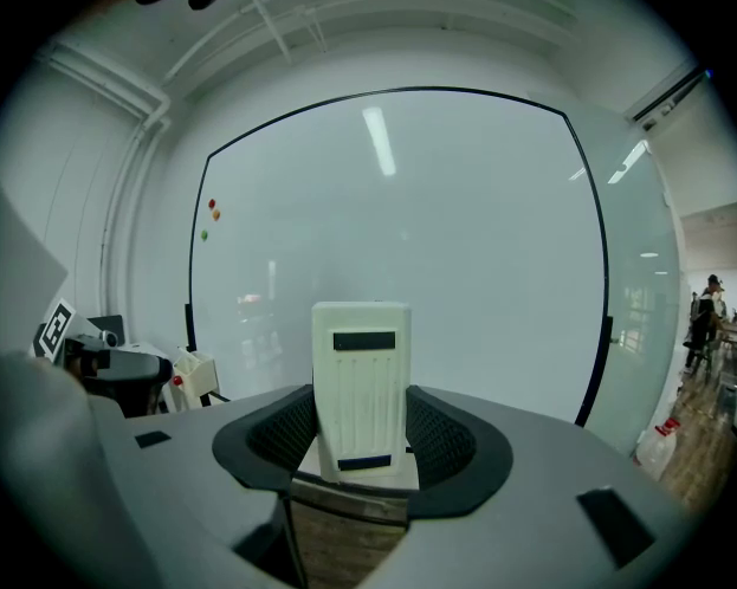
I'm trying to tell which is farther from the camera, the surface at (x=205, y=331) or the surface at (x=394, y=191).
The surface at (x=205, y=331)
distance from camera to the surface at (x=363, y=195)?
~32.9cm
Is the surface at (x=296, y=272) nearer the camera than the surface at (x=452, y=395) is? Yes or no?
No
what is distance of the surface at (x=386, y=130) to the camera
~31.1cm
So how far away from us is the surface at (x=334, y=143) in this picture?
~33.7cm
